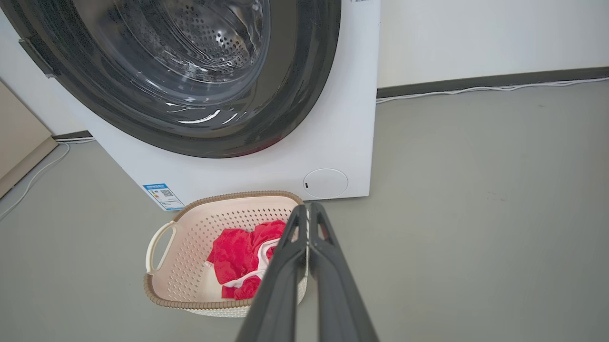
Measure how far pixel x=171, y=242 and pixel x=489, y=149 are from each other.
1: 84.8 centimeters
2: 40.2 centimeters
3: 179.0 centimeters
1
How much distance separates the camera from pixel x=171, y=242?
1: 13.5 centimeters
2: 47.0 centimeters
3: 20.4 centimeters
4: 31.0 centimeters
2
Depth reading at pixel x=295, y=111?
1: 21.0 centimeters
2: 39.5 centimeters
2
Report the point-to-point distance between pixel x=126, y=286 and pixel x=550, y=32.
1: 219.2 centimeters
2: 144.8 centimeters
2
